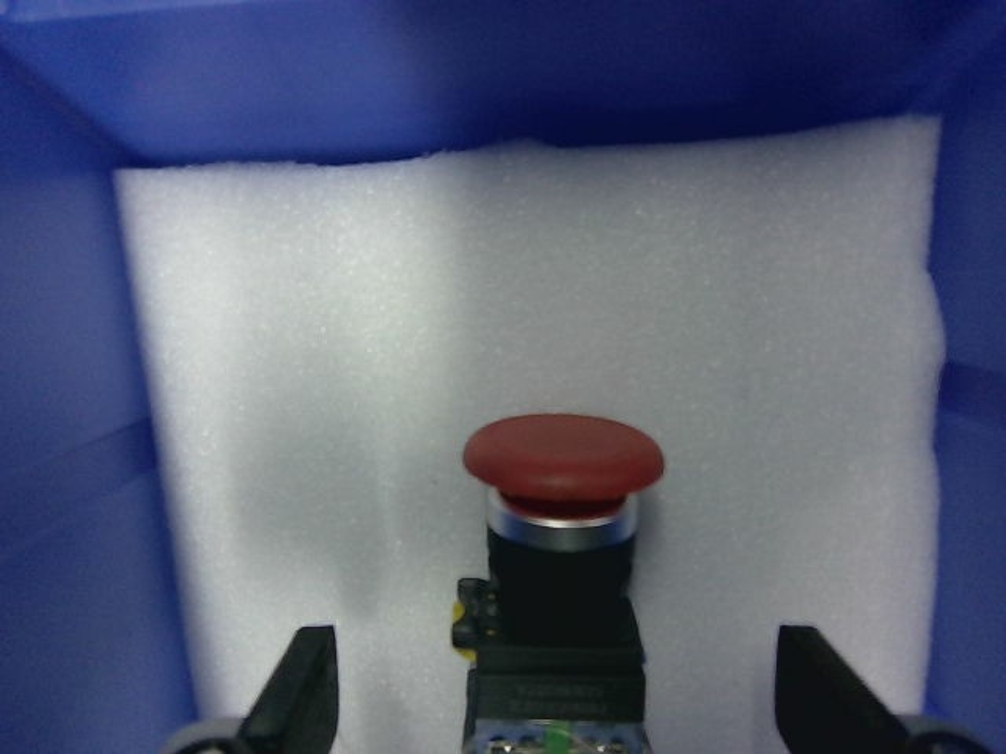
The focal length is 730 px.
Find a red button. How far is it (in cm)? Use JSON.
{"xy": [557, 464], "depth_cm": 12.7}
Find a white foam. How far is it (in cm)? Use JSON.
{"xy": [725, 297], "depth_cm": 15.6}
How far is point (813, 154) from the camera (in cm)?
15.1
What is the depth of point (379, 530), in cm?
16.5
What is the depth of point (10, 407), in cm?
11.9
